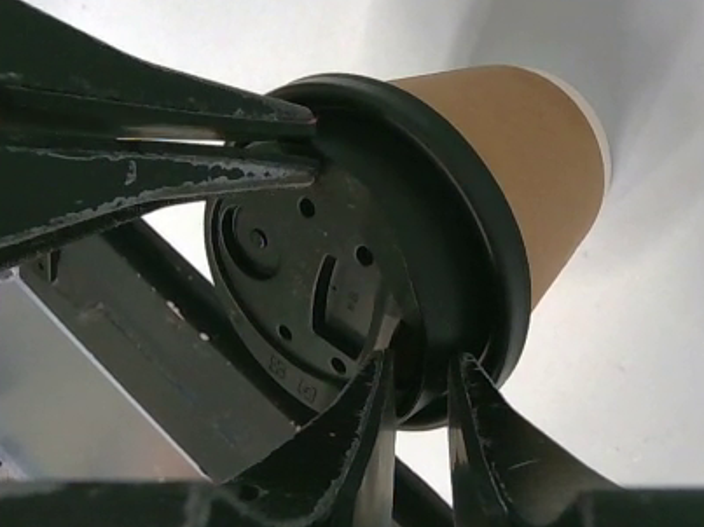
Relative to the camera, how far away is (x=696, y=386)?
21.6 cm

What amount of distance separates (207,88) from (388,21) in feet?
0.462

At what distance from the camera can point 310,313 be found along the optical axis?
0.160 m

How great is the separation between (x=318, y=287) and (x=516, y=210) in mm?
47

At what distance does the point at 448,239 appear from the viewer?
0.451 ft

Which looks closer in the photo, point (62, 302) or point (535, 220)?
point (535, 220)

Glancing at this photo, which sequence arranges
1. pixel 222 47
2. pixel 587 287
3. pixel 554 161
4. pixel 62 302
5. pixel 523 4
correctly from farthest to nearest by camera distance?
pixel 62 302
pixel 222 47
pixel 587 287
pixel 523 4
pixel 554 161

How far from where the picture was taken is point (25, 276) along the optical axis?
52.9cm

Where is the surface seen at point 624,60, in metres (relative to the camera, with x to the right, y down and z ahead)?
(0.079, -0.059, 0.191)

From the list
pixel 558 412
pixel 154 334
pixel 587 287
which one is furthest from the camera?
pixel 154 334

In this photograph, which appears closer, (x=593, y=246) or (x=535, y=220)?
(x=535, y=220)

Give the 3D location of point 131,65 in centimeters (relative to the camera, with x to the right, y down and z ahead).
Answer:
(-3.2, -2.9, 10.5)

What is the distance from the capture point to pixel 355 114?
0.144 metres

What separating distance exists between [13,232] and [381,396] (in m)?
0.059

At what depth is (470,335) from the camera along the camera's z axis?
0.475 feet

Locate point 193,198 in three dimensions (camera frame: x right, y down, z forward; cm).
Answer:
(-2.6, -1.1, 11.9)

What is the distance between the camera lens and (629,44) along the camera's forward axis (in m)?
0.189

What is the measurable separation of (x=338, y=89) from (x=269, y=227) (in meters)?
0.035

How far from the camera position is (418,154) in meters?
0.139

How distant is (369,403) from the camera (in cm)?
10.9

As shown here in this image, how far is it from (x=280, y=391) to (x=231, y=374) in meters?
0.033

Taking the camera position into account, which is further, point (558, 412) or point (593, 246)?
point (558, 412)

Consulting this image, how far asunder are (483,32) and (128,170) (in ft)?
0.485
